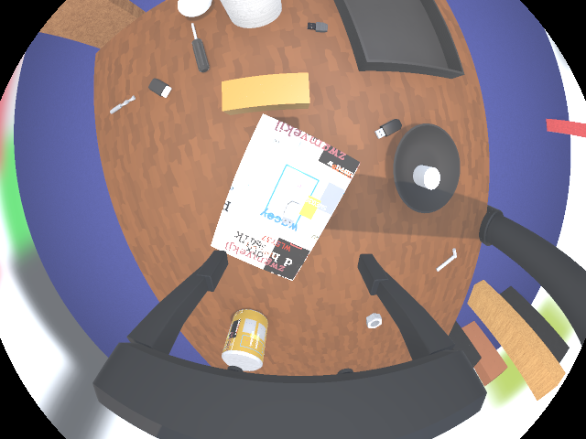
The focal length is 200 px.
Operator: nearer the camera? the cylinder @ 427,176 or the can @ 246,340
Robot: the cylinder
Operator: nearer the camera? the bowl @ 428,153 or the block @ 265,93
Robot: the block
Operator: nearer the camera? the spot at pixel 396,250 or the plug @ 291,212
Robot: the plug @ 291,212
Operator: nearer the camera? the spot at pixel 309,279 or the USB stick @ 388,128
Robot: the USB stick @ 388,128
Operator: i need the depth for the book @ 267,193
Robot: about 24.7 cm
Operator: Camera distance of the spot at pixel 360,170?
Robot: about 27.0 cm
